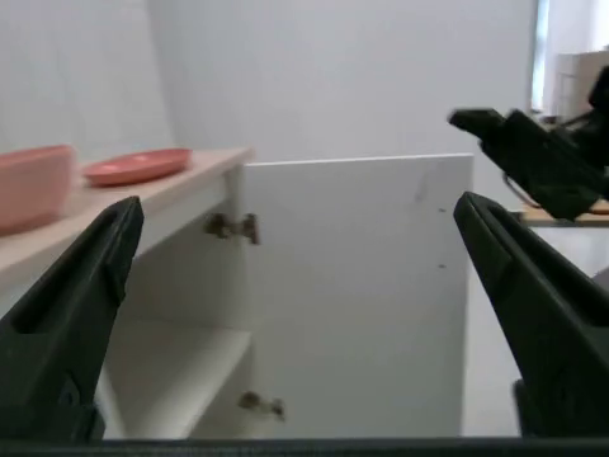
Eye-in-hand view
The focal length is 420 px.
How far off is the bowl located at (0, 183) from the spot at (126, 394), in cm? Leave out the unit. 46.0
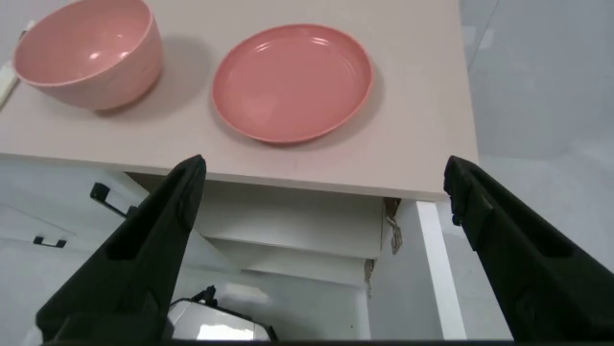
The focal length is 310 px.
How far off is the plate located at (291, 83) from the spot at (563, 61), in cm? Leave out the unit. 84.4
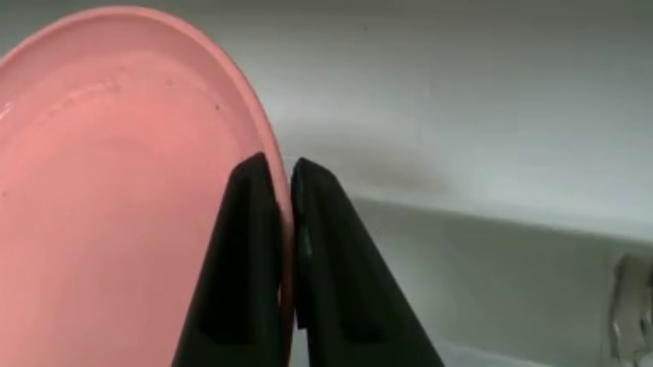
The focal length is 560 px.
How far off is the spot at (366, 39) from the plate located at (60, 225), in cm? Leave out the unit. 14.9
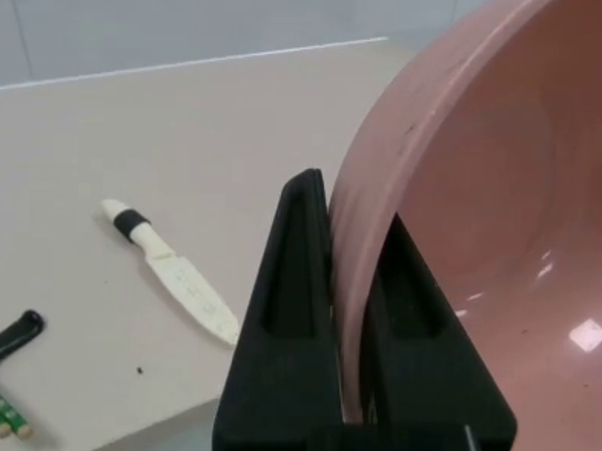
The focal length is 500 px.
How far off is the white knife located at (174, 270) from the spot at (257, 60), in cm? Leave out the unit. 53.2
